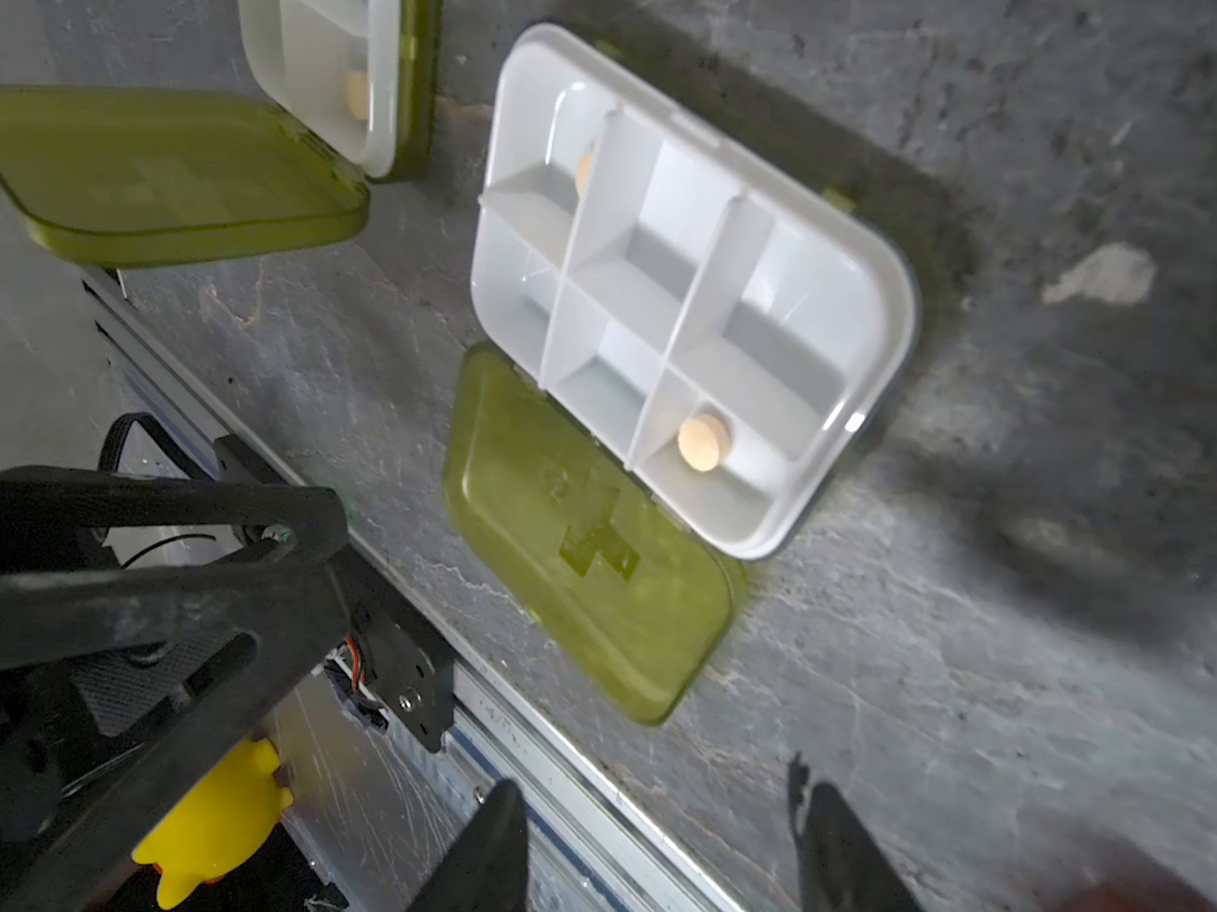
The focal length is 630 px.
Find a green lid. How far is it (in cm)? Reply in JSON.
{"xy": [632, 592], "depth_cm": 17.6}
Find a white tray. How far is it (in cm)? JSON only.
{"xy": [769, 344], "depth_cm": 12.6}
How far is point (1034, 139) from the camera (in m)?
0.091
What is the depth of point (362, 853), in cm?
49.7
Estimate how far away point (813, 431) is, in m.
0.119
